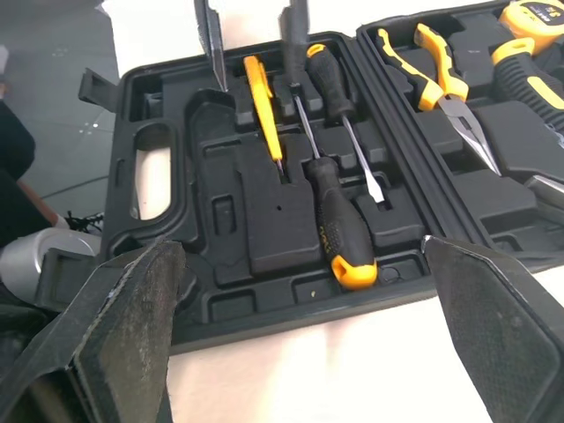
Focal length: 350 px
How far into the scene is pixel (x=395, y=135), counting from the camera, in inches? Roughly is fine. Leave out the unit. 9
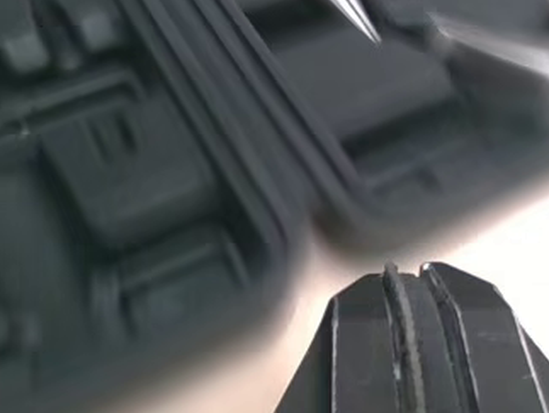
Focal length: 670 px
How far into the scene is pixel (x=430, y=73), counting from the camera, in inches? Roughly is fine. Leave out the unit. 7
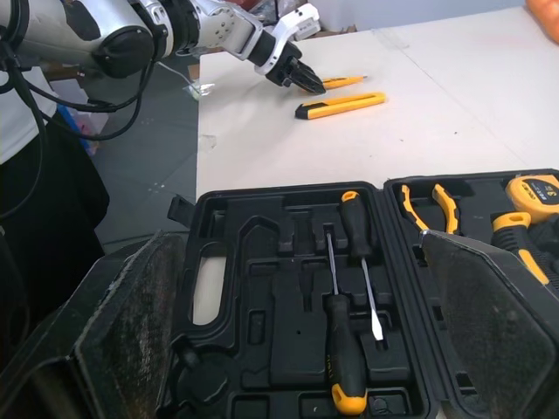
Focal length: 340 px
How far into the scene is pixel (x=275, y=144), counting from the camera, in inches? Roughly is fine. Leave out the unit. 18
